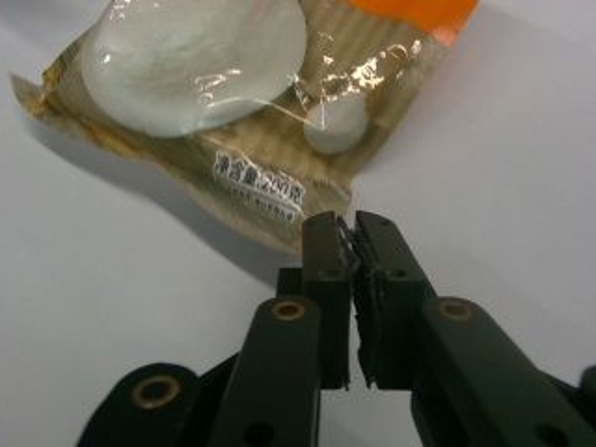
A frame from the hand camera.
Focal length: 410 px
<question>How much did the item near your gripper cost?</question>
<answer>I can't tell its price from the photo.</answer>
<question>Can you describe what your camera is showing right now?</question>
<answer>A black two-fingered gripper is in front of a shiny brown-and-orange package with white rounded shapes and Chinese text on it.</answer>
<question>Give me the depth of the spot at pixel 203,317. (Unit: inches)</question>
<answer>The camera is 5.6 inches from the spot at pixel 203,317.</answer>
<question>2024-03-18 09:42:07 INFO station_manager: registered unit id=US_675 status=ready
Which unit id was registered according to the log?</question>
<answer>US_675</answer>
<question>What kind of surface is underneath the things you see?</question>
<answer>They are on a plain, pale grey or white surface.</answer>
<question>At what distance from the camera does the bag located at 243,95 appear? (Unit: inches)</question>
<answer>It's 5.6 inches away.</answer>
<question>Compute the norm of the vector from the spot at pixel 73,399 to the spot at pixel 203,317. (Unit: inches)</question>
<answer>Roughly 1.9 inches in a straight line.</answer>
